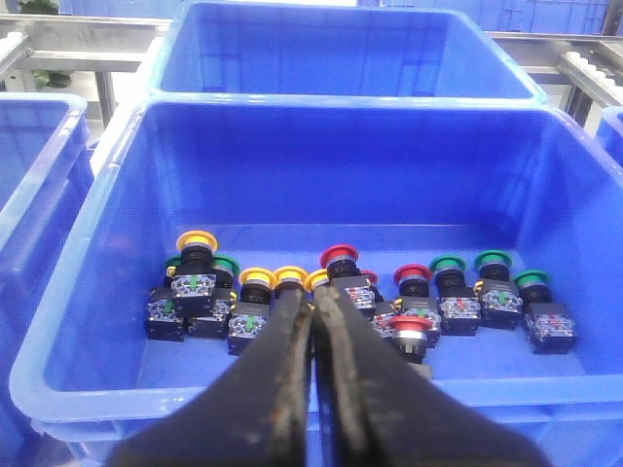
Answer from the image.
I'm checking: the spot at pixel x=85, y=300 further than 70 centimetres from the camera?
Nope
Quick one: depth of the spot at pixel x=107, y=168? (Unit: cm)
36.8 centimetres
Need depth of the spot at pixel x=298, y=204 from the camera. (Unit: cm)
55.0 centimetres
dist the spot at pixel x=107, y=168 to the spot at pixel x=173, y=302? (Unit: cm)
12.3 centimetres
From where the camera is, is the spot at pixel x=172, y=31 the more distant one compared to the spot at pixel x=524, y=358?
Yep
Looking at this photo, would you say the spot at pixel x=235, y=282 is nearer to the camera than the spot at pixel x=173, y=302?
Nope
